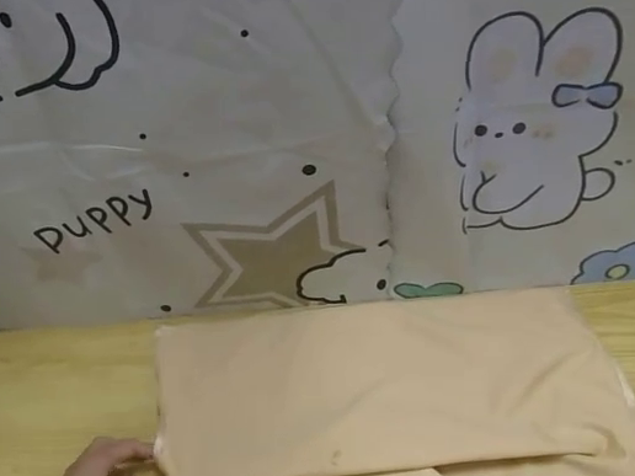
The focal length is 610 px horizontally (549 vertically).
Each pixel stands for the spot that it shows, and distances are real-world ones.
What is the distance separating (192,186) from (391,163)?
19.3cm

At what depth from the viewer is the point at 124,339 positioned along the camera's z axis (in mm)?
715

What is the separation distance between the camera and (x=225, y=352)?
0.686 metres

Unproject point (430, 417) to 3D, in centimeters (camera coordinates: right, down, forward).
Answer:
(10.6, 19.1, 59.9)

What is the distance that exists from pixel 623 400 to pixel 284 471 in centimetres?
32.7

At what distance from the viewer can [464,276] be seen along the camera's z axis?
75.3 cm

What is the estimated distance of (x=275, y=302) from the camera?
28.79 inches

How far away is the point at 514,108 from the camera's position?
62.0 centimetres

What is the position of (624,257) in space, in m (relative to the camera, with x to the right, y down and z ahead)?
(0.330, 0.026, 0.746)

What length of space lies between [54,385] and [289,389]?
0.275 metres

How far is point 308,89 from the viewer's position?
21.79 inches

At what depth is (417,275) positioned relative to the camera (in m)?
0.743

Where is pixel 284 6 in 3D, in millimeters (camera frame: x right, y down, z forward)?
(-28, -200, 502)

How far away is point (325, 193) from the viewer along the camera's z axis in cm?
64.2

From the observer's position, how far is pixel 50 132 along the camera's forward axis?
548 millimetres
